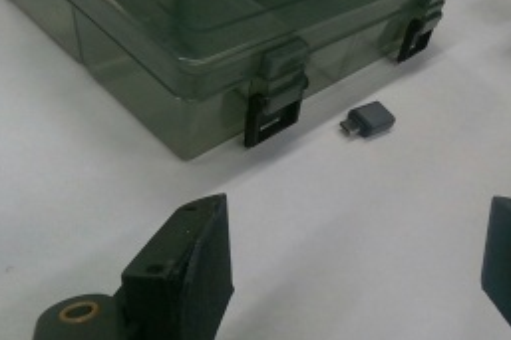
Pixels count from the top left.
1. Camera distance of the adapter?
196mm.
2. Tell me the width of the adapter in the real world.
15mm.
